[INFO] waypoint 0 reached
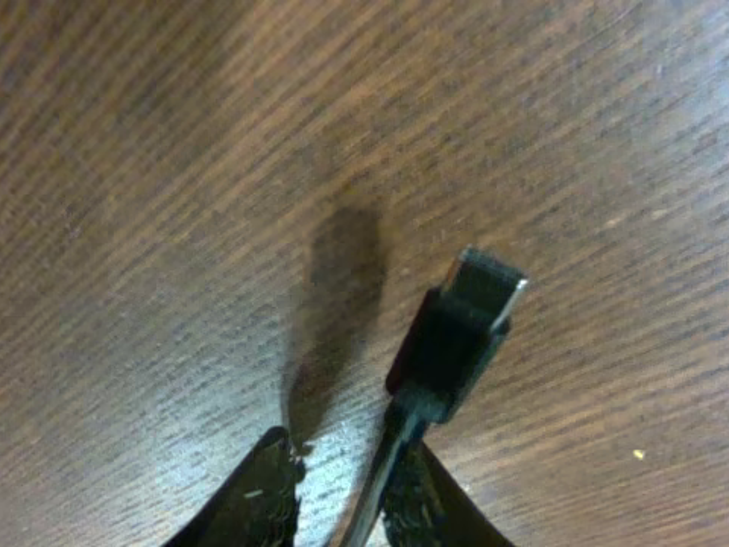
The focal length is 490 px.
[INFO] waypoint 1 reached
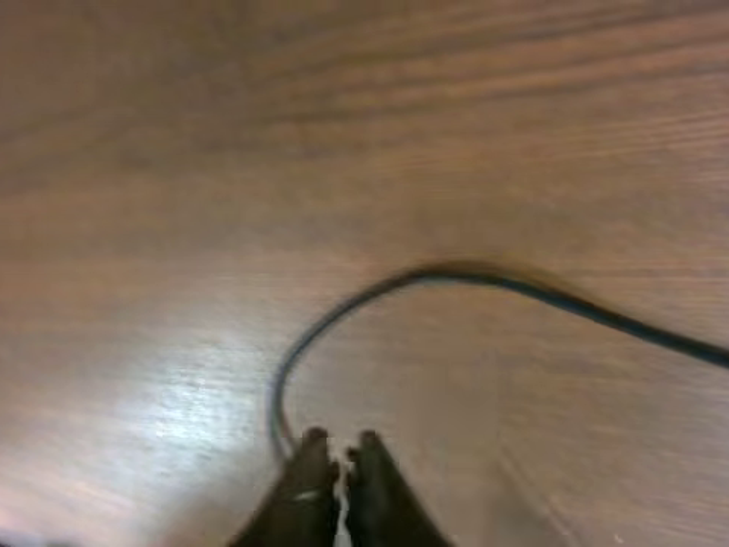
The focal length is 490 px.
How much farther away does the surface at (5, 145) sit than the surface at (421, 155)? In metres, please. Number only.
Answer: 0.119
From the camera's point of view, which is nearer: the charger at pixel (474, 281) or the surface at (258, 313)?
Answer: charger at pixel (474, 281)
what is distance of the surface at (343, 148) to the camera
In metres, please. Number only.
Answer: 0.225
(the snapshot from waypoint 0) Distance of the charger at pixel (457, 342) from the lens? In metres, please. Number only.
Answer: 0.076
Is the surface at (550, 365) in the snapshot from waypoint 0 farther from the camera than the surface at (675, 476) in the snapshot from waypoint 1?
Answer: No.
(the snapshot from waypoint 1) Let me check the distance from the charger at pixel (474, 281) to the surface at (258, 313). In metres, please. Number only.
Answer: 0.117
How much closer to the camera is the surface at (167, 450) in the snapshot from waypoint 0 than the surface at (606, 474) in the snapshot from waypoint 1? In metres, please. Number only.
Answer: 0.096
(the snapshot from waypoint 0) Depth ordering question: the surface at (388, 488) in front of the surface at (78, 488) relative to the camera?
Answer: Yes.
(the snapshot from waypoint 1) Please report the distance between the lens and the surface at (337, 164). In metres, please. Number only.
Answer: 0.228
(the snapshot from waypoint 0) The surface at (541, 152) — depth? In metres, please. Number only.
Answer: 0.071
